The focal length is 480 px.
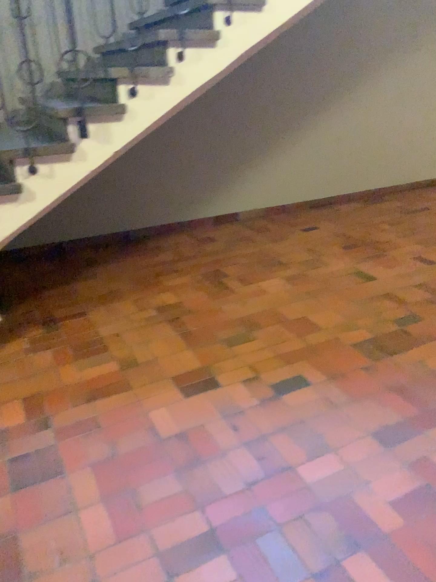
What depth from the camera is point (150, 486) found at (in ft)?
6.11

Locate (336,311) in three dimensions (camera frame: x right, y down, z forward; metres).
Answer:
(0.78, 0.17, 3.14)

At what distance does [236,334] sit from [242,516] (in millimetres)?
1301

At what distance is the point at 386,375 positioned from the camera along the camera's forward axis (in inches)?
97.7

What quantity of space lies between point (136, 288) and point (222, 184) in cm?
182

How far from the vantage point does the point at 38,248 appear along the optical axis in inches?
170

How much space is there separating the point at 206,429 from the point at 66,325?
1.36m

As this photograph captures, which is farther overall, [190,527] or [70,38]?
[70,38]

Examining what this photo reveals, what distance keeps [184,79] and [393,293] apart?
1.96 meters

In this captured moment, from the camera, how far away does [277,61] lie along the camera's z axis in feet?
14.9

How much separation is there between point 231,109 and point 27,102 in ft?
6.15

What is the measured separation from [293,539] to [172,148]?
3694mm

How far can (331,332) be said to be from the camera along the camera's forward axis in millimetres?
2906

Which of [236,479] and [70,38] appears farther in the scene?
[70,38]

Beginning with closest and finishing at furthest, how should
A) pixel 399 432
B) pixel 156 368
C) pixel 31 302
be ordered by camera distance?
pixel 399 432
pixel 156 368
pixel 31 302

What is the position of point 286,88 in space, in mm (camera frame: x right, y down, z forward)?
(677, -1919, 4723)

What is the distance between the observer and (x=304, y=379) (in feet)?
8.11

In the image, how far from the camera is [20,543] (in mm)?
1646

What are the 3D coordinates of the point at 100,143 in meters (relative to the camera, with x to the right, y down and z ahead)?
(-0.62, -0.75, 2.56)

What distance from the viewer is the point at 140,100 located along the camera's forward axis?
8.51 feet

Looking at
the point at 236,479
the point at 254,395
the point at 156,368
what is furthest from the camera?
the point at 156,368

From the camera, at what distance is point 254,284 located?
3.58 meters

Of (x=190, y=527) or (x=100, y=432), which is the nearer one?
(x=190, y=527)
